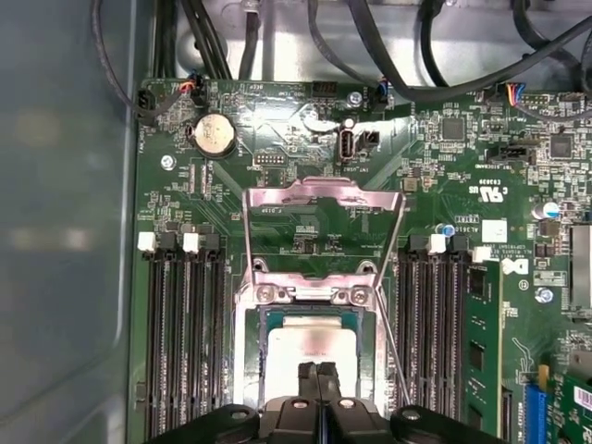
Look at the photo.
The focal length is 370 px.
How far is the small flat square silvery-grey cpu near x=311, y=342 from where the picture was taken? Depth: 0.177 metres.
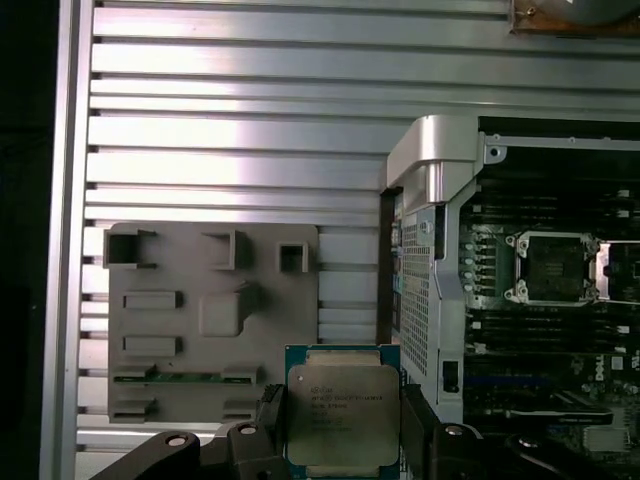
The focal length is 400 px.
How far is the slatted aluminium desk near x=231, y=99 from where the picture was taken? Depth: 0.425 metres.
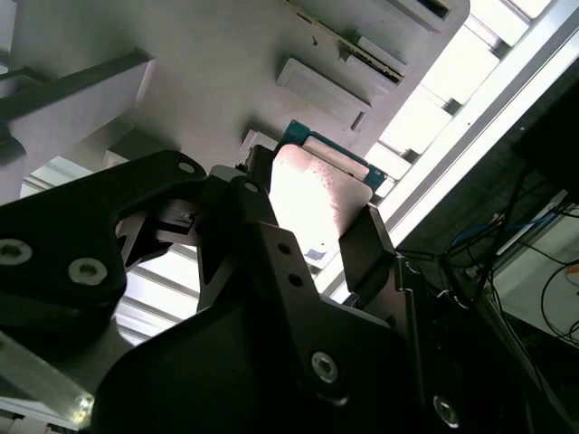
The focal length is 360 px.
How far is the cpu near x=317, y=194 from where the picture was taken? Depth: 0.148 metres.
